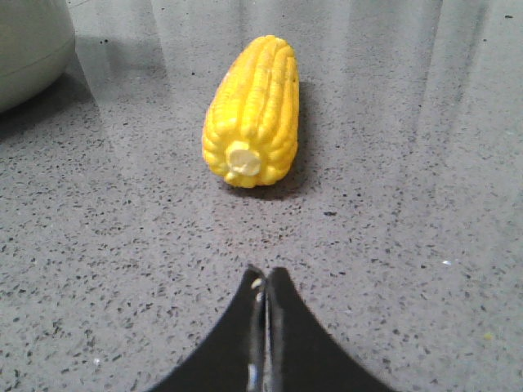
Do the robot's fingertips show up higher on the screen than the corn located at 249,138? no
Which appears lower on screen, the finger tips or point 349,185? the finger tips
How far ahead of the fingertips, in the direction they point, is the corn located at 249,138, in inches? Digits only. 3.5
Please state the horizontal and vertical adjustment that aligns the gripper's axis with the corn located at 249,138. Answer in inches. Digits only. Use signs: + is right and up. -0.3, 1.0
